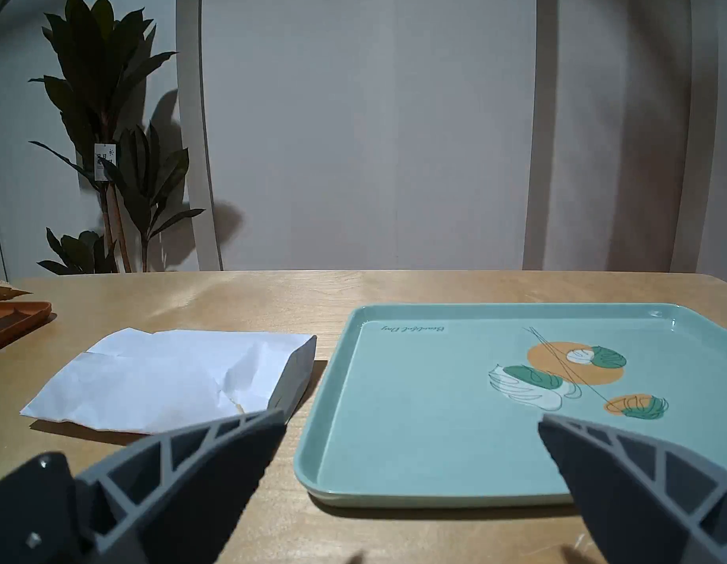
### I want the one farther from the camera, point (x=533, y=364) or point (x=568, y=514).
The more distant is point (x=533, y=364).

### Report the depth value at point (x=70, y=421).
About 237 millimeters.

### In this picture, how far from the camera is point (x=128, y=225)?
About 1458 millimeters.

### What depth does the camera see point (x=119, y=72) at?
It's about 1241 millimeters away.

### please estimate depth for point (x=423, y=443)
I'd say 199 millimeters.

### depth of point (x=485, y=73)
It's 1307 millimeters away.

